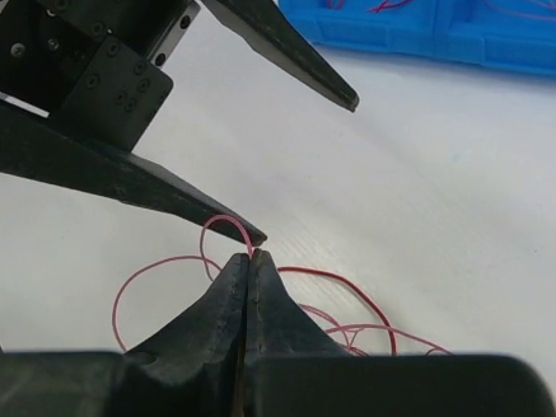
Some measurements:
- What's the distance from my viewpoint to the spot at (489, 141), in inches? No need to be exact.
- 17in
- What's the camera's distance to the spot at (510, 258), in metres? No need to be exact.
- 0.37m
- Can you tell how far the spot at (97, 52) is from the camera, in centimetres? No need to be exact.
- 18cm
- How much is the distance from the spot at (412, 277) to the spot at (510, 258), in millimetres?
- 72mm
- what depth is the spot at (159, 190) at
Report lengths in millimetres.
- 181mm
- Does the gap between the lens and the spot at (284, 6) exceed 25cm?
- yes
